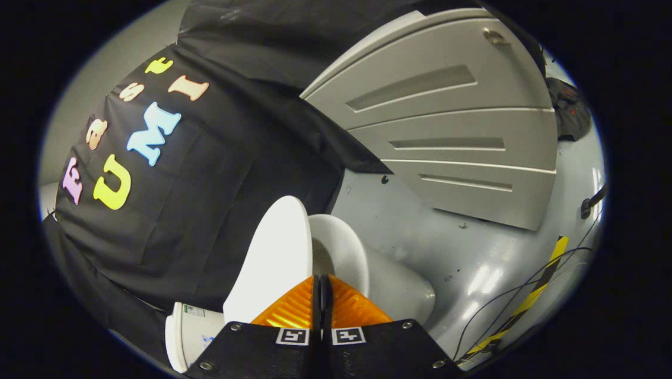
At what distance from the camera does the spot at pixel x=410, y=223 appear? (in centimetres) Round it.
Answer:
70
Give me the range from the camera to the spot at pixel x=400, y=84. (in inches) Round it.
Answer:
8
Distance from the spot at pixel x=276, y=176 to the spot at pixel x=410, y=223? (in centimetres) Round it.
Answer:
79
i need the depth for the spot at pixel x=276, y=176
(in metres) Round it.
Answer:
1.10
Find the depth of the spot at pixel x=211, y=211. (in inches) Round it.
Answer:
35
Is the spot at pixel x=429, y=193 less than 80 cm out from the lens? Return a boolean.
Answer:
True
